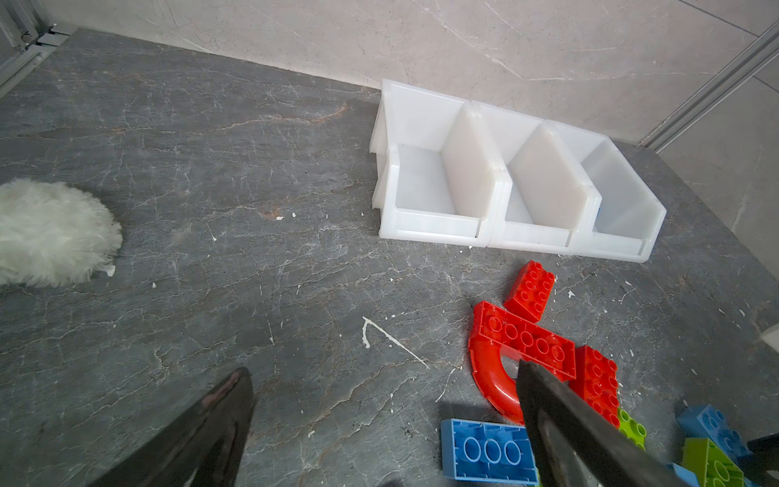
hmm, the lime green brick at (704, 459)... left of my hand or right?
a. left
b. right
b
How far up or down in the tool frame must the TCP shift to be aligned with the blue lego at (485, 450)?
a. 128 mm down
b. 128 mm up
a
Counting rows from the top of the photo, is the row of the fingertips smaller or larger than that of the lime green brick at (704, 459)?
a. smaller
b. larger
a
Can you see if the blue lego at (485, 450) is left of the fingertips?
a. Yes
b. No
b
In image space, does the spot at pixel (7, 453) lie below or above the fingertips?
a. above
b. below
b
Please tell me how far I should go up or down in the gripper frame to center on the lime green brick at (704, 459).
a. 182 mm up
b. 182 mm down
b
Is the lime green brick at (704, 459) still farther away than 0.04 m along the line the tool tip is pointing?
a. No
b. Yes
b
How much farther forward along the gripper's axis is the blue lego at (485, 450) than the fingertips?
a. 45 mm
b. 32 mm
a
